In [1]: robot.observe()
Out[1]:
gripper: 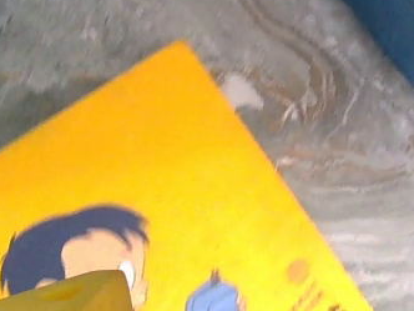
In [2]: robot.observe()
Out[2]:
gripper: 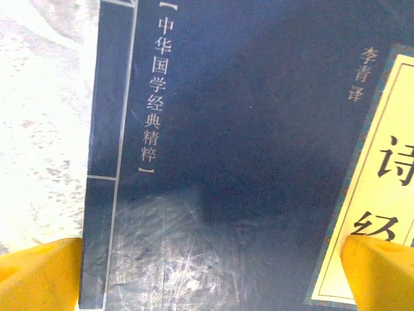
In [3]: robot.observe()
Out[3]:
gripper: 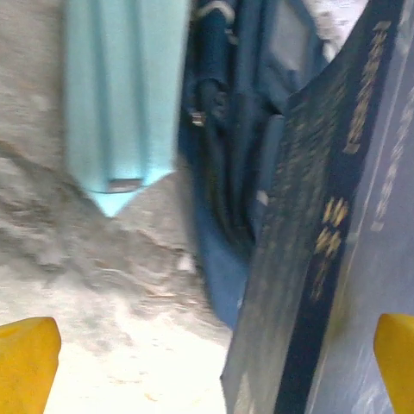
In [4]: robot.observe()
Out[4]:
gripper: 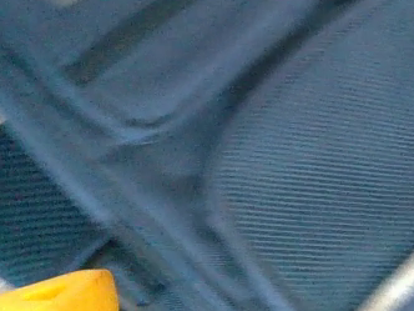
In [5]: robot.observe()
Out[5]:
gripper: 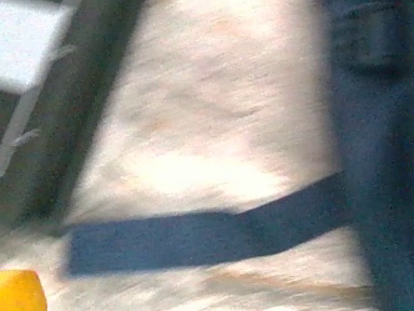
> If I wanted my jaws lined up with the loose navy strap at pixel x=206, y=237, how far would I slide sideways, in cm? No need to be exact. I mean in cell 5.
Left 4 cm
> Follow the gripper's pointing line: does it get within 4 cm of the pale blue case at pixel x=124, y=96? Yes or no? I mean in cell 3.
No
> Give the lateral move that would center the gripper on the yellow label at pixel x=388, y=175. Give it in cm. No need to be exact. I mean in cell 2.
Right 6 cm
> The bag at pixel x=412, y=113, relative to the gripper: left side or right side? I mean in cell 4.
Right
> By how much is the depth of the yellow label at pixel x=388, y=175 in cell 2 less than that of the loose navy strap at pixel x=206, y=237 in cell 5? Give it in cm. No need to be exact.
14 cm
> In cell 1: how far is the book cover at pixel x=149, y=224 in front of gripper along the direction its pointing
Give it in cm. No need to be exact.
8 cm
